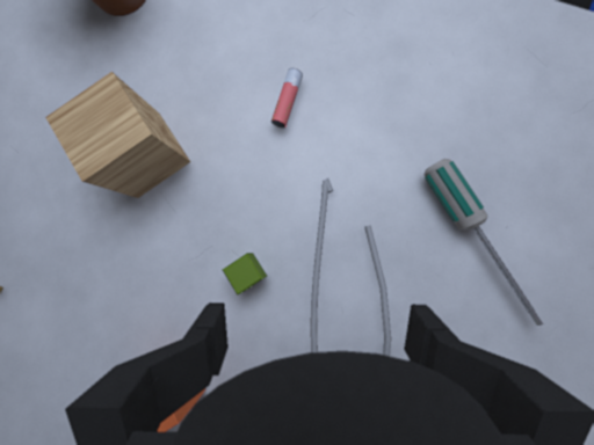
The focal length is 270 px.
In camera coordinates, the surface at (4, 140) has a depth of 0.264 meters.
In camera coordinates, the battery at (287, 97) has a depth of 0.230 meters.
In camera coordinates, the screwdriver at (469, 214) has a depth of 0.200 meters.
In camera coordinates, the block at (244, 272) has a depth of 0.207 meters.
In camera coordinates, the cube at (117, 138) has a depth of 0.189 meters.
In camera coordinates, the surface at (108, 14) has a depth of 0.270 meters.
